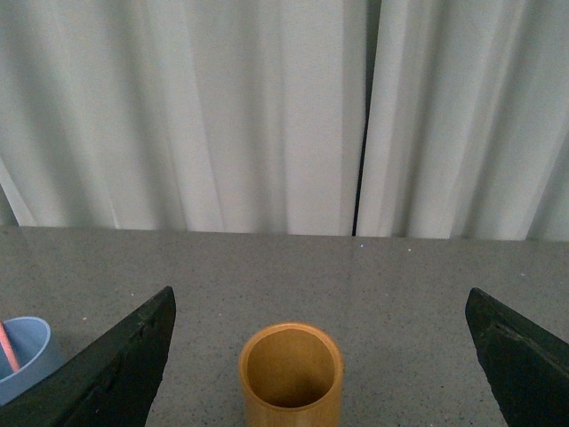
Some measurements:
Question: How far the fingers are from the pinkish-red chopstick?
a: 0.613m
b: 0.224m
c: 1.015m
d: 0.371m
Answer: d

